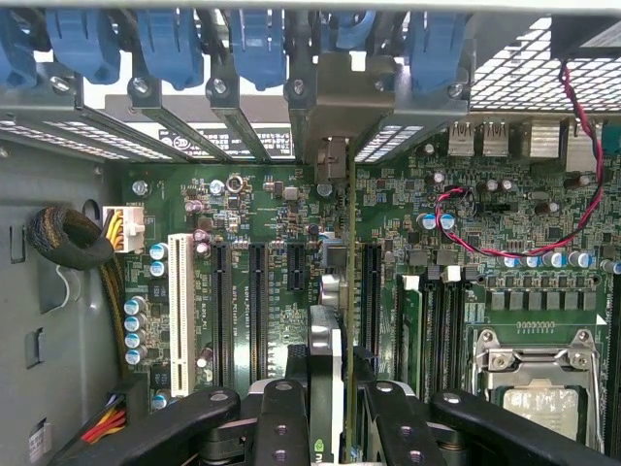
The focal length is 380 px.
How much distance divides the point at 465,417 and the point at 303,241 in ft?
0.431

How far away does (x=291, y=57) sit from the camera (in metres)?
0.095

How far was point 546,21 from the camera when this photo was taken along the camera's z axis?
0.293ft

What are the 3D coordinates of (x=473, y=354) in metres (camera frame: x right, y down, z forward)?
(0.092, 0.066, 0.214)

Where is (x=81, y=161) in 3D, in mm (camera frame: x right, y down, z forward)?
(-109, -36, 180)

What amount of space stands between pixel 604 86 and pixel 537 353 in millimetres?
143

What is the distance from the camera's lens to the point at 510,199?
8.26 inches

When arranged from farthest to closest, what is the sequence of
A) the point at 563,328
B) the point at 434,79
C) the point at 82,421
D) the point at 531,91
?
the point at 563,328 > the point at 82,421 > the point at 531,91 > the point at 434,79

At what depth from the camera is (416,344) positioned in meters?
0.203

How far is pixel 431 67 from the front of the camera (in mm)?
87

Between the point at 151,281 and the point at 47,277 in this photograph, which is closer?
the point at 47,277

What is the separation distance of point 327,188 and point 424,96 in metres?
0.110

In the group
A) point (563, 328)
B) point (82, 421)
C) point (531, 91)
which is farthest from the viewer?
point (563, 328)

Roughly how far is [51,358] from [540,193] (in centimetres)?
25.5

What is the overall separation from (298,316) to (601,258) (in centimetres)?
17.4

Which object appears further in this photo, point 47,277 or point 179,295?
point 179,295

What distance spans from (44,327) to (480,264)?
0.214 metres

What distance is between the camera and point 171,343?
200 mm

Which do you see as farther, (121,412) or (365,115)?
(121,412)

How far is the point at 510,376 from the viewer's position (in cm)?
21.1

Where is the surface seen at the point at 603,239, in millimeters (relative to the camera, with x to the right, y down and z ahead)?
(165, 1, 212)

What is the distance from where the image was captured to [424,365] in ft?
0.703

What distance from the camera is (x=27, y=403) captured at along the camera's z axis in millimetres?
148
